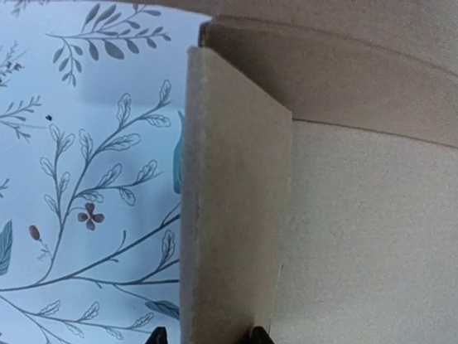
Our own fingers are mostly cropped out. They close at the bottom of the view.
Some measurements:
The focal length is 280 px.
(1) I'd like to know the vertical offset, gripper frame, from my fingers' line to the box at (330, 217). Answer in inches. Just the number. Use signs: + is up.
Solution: 1.1
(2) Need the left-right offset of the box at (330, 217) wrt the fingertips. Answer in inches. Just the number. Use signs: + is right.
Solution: 2.1
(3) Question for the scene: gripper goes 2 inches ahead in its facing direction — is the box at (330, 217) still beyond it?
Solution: No
